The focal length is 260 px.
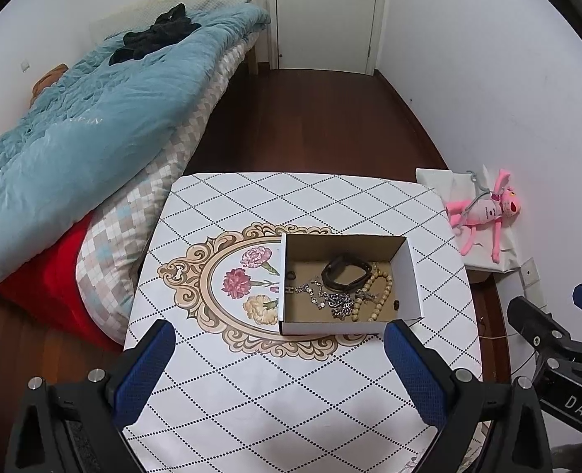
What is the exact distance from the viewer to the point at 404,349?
0.288 ft

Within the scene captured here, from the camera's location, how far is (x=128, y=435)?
8.58 inches

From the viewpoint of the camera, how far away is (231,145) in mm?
1243

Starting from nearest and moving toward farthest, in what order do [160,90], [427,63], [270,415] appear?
[270,415] < [160,90] < [427,63]

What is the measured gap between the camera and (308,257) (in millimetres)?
374

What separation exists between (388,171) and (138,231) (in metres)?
1.123

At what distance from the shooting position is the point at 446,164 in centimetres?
109.4

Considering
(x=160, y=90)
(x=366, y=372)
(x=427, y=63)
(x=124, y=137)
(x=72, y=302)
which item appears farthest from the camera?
(x=427, y=63)

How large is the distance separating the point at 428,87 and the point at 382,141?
462mm

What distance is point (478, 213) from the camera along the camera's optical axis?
0.704 m

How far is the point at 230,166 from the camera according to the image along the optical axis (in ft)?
3.794

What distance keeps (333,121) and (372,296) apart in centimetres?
130.3

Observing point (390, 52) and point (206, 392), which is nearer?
point (206, 392)

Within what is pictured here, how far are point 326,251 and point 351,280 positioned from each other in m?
0.059

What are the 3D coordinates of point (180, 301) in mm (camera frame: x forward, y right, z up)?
(343, -163, -96)

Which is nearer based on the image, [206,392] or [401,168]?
[206,392]

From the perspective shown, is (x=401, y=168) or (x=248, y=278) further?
(x=401, y=168)

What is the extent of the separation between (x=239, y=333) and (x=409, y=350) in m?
0.280

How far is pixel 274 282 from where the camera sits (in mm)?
367

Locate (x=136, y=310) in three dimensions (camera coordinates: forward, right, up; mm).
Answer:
(328, -238, -112)

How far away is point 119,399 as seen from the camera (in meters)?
0.053

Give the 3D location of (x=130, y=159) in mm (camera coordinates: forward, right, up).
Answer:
(410, -312, 155)

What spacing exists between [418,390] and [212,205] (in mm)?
432
